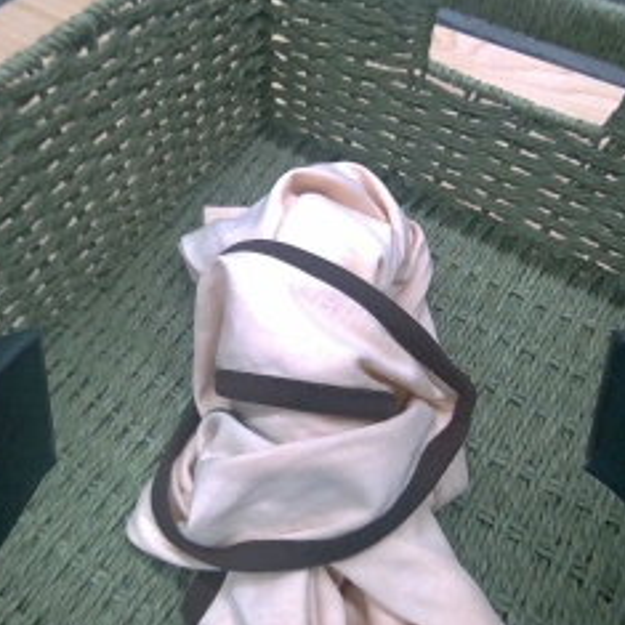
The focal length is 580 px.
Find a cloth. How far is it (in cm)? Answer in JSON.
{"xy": [312, 464], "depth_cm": 16.4}
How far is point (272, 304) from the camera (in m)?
0.181
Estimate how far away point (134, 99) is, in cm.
23.7
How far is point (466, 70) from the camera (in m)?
0.352
